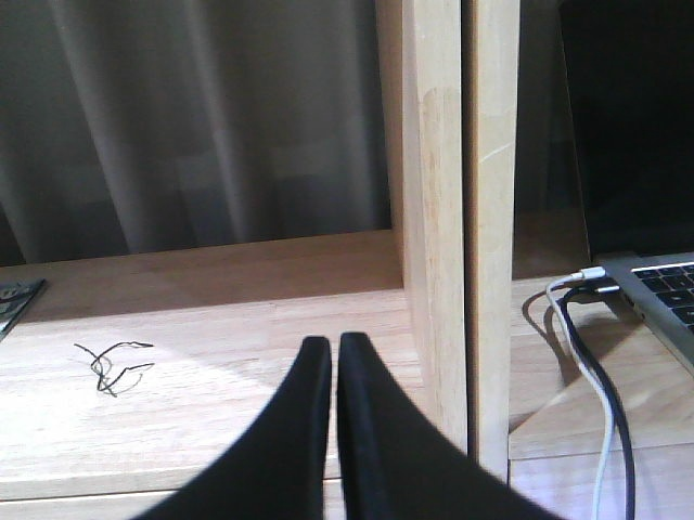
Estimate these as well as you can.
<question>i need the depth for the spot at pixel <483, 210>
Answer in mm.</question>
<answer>232mm.</answer>
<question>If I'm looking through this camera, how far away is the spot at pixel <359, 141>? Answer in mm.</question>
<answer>Somewhere near 596mm.</answer>
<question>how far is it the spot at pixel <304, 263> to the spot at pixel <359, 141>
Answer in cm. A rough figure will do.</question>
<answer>Roughly 16cm in a straight line.</answer>
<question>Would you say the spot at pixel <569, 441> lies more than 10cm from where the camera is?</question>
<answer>yes</answer>
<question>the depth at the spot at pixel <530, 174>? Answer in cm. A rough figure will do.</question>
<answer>Roughly 59cm from the viewpoint.</answer>
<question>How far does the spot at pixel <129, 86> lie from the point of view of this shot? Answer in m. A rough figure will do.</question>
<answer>Close to 0.59m.</answer>
